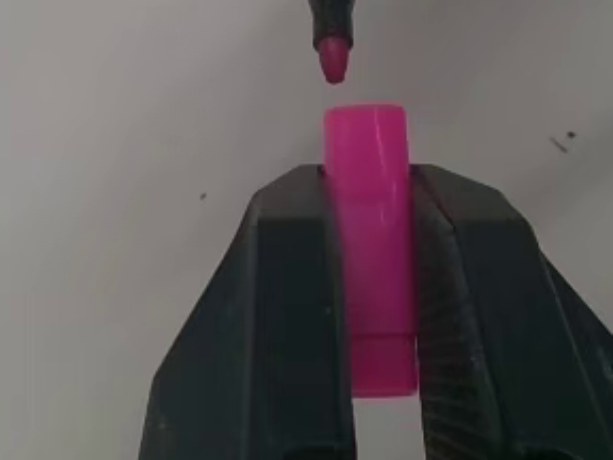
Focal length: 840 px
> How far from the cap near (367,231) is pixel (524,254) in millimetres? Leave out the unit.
22
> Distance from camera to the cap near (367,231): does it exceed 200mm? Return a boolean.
False
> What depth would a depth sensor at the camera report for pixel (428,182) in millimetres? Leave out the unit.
93
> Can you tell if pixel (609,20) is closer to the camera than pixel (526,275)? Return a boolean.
False
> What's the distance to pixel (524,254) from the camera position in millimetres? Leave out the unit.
75
